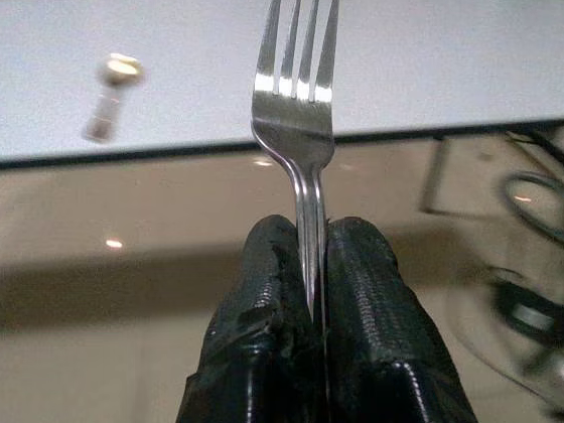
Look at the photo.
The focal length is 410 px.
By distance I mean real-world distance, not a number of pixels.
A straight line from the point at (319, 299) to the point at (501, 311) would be 105.7 centimeters long.
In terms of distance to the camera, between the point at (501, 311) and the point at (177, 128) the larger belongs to the point at (501, 311).
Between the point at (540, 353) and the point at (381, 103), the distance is 79.5 centimeters.
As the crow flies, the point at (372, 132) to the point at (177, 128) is 18.2 centimeters.
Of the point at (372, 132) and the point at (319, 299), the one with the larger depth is the point at (372, 132).
